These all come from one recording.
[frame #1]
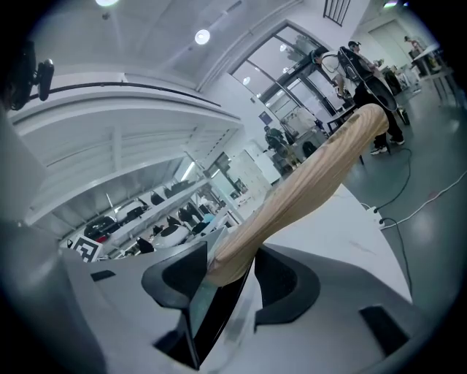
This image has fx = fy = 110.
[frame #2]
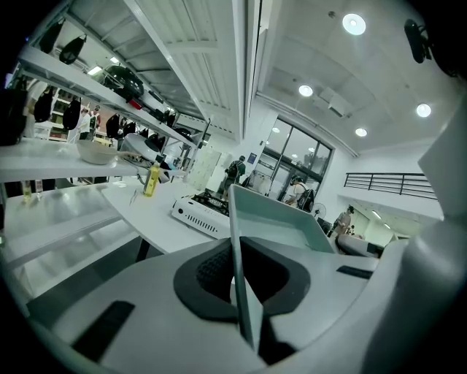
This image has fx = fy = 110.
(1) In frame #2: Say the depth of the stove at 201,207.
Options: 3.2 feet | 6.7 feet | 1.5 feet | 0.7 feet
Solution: 1.5 feet
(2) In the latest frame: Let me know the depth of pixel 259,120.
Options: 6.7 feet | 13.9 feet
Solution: 13.9 feet
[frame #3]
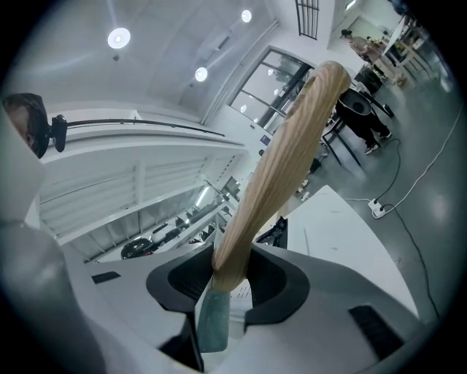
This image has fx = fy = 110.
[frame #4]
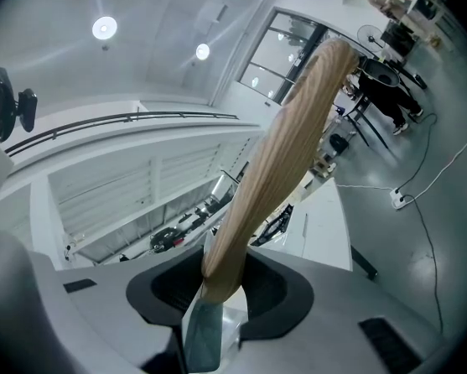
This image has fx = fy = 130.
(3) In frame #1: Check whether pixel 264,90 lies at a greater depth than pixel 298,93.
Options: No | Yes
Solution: Yes
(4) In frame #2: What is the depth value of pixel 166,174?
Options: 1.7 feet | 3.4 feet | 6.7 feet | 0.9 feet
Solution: 3.4 feet
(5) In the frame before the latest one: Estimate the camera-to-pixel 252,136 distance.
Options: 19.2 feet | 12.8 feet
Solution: 12.8 feet
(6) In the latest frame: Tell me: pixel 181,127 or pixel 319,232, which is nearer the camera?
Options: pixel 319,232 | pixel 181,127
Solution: pixel 319,232
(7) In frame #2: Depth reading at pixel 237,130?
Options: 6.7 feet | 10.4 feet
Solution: 10.4 feet
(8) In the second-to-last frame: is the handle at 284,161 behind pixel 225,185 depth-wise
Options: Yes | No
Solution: No
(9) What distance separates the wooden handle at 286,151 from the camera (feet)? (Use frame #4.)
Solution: 0.2 feet.
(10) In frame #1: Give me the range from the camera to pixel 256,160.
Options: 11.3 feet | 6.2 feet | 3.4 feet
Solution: 11.3 feet
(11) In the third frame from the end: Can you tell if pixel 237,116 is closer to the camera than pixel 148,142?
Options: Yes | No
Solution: No
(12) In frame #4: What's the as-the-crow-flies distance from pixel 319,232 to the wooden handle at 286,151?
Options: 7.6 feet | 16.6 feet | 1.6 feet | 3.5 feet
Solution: 1.6 feet
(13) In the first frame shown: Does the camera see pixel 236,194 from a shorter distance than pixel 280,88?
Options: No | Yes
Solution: No
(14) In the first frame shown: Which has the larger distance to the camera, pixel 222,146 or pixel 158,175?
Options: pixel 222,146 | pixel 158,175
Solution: pixel 222,146
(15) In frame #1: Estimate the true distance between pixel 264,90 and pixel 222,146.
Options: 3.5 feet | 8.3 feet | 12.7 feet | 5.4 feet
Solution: 8.3 feet
